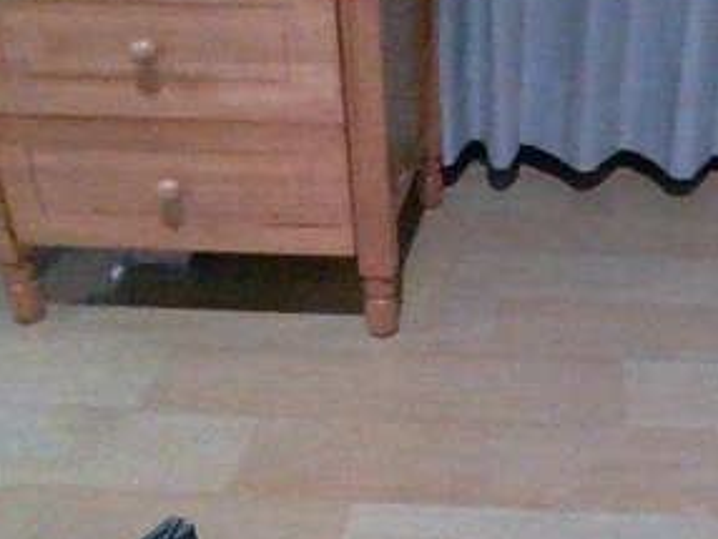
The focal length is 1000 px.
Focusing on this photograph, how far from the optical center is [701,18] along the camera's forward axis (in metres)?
1.25

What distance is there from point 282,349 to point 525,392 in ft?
0.93

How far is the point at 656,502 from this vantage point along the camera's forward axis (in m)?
0.87

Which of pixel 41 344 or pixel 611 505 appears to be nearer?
pixel 611 505

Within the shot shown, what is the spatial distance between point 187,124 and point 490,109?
500 mm

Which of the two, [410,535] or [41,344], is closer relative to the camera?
[410,535]

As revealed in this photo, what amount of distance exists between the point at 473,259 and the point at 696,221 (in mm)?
328

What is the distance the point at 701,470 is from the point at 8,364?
760 mm

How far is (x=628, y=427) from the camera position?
974 mm

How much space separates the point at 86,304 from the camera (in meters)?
1.27

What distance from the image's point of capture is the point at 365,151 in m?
0.99

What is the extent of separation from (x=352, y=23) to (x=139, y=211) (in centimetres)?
31.1

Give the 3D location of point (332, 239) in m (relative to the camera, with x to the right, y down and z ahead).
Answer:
(-0.024, -0.030, 1.048)

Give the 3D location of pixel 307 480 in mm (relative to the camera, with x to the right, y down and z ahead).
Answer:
(-47, 198, 948)

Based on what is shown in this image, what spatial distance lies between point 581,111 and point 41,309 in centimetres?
72.5

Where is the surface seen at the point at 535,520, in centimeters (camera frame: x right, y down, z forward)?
(15.7, 22.4, 86.8)

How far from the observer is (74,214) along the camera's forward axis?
111.0 centimetres

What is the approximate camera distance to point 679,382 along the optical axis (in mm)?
1032

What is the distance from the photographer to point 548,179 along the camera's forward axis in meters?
1.49

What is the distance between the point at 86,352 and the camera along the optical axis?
118.5 centimetres
